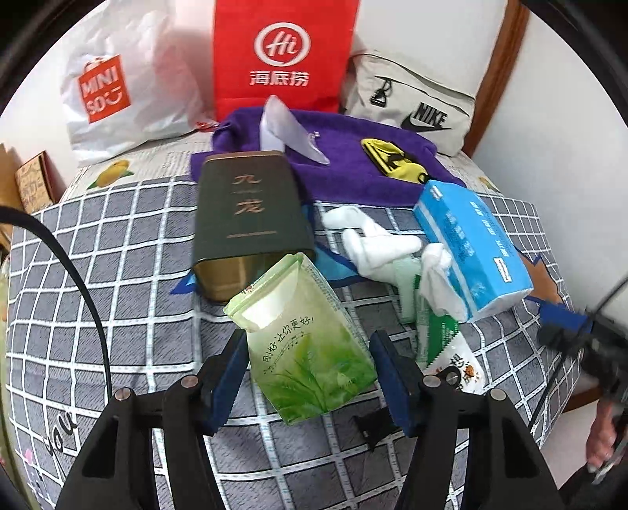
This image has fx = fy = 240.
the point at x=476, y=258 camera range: 18.4 centimetres
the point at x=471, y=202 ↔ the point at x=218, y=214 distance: 26.2 centimetres
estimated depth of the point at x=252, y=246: 13.8 centimetres
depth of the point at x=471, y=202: 22.4 centimetres
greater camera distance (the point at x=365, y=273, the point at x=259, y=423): The point at x=365, y=273
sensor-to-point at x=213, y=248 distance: 13.4 centimetres
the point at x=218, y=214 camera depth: 14.8 centimetres
